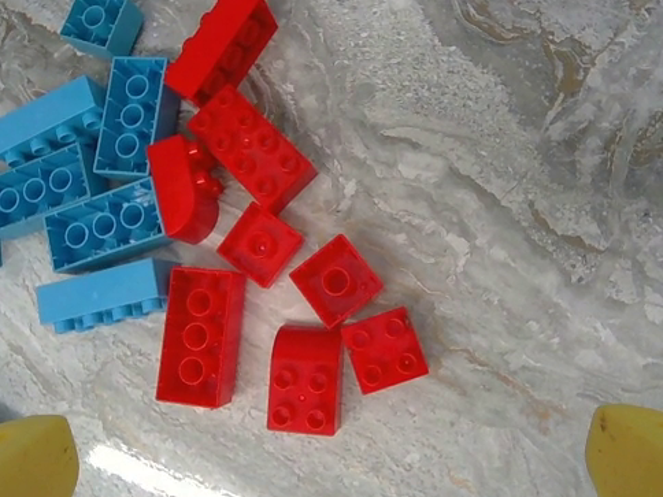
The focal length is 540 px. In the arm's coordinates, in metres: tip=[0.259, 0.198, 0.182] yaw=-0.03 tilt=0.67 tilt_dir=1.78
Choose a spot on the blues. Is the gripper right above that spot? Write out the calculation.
Blues: at (88, 190)
Going straight down, the gripper lands at: (393, 378)
Offset right in the image ≈ -0.150 m
Offset up in the image ≈ 0.095 m
Image right, in the arm's axes = (cos(yaw), sin(yaw)) = (cos(-0.03), sin(-0.03)) = (1.000, -0.030)
Image up, in the arm's axes = (-sin(yaw), cos(yaw)) = (0.030, 1.000)
Move = offset right × image right + offset up × image up = -0.150 × (1.000, -0.030) + 0.095 × (0.030, 1.000) = (-0.147, 0.100) m
Goal = tip + move = (0.259, 0.198) + (-0.147, 0.100) = (0.112, 0.298) m
Length of the move = √((-0.147)² + 0.100²) = 0.178 m
Lined up (within 0.02 m)? 0.178 ≥ 0.02, so no
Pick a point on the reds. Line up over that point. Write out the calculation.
Reds: at (244, 148)
Going straight down, the gripper lands at: (393, 378)
Offset right in the image ≈ -0.068 m
Offset up in the image ≈ 0.112 m
Image right, in the arm's axes = (cos(yaw), sin(yaw)) = (cos(-0.03), sin(-0.03)) = (1.000, -0.030)
Image up, in the arm's axes = (-sin(yaw), cos(yaw)) = (0.030, 1.000)
Move = offset right × image right + offset up × image up = -0.068 × (1.000, -0.030) + 0.112 × (0.030, 1.000) = (-0.065, 0.114) m
Goal = tip + move = (0.259, 0.198) + (-0.065, 0.114) = (0.194, 0.312) m
Length of the move = √((-0.065)² + 0.114²) = 0.131 m
Lined up already (within 0.02 m)? 0.131 ≥ 0.02, so no
